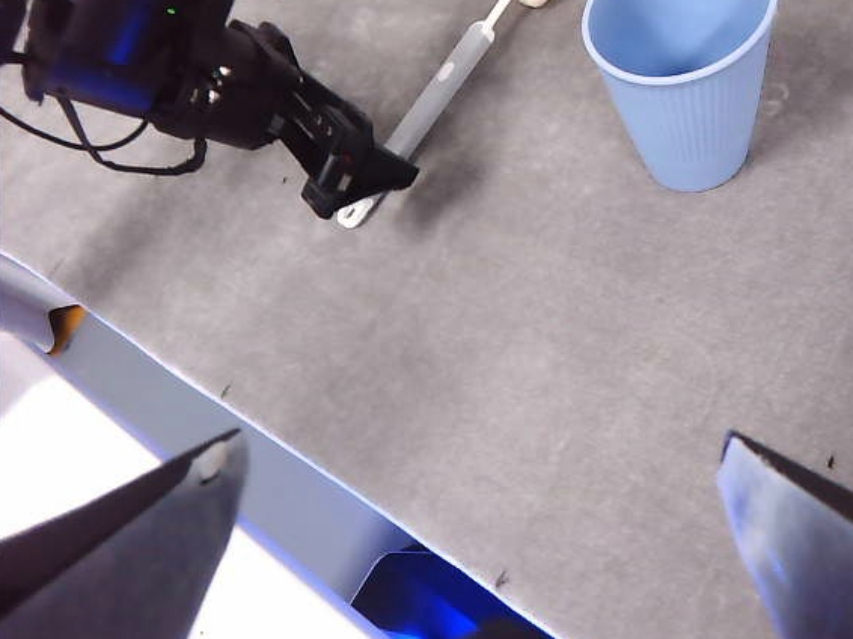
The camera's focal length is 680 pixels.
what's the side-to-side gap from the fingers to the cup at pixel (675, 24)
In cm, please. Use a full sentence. Centering the tool tip on the cup at pixel (675, 24) calls for a sideways translation of 9.0 cm to the right.
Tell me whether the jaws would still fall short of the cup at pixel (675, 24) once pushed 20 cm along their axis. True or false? True
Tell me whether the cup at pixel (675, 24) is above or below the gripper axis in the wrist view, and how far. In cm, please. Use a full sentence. In the gripper's frame, the cup at pixel (675, 24)'s up/down displacement from the approach line is 8.4 cm up.
